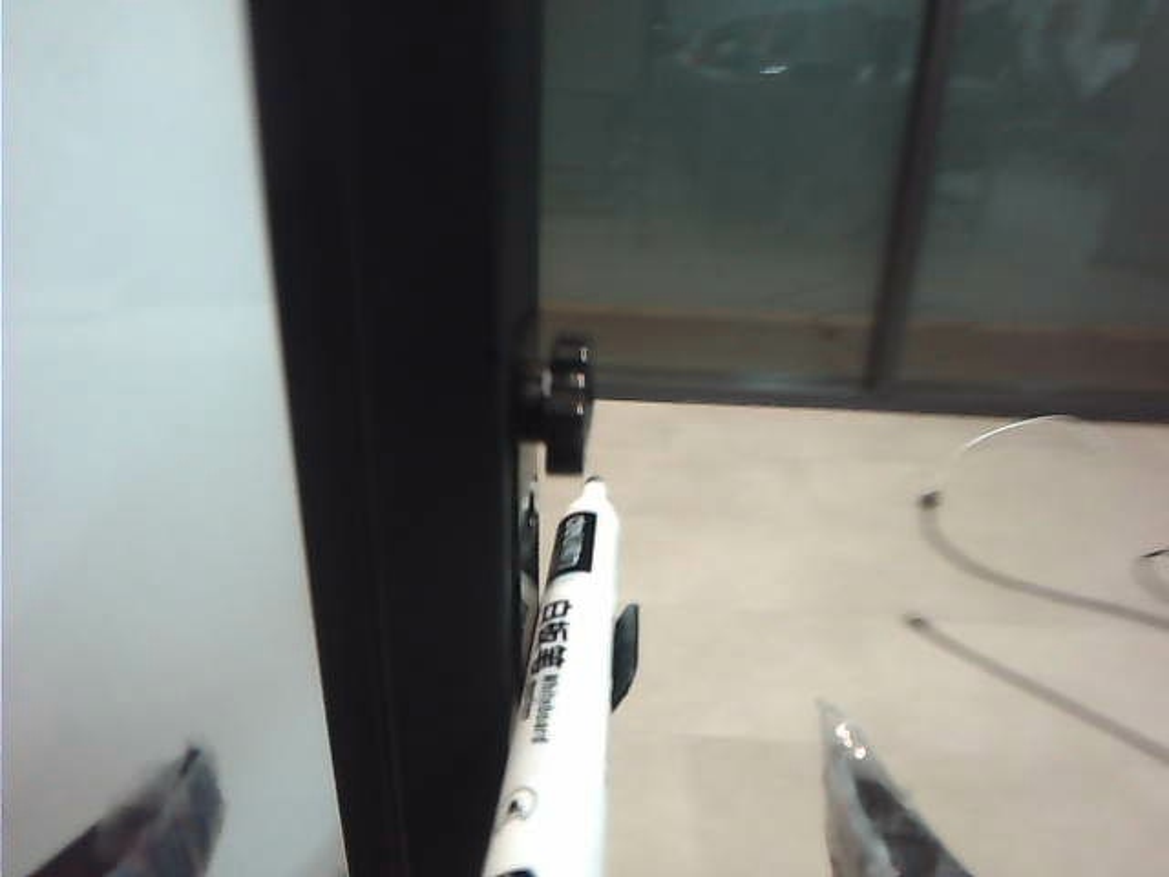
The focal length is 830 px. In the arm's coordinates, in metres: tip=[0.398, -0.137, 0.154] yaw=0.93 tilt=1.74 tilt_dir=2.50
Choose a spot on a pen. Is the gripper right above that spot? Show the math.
Pen: at (558, 715)
Spot straight below the gripper: (515, 867)
Error right in the image ≈ 0.004 m
Error up in the image ≈ 0.028 m
Image right, in the arm's axes = (cos(yaw), sin(yaw)) = (cos(0.93), sin(0.93)) = (0.598, 0.802)
Image up, in the arm's axes = (-sin(yaw), cos(yaw)) = (-0.802, 0.598)
Move = error right × image right + error up × image up = 0.004 × (0.598, 0.802) + 0.028 × (-0.802, 0.598) = (-0.020, 0.020) m
New position = tip + move = (0.398, -0.137) + (-0.020, 0.020) = (0.378, -0.117) m
Length of the move = √((-0.020)² + 0.020²) = 0.028 m
Lined up (within 0.02 m)? 0.028 ≥ 0.02, so no
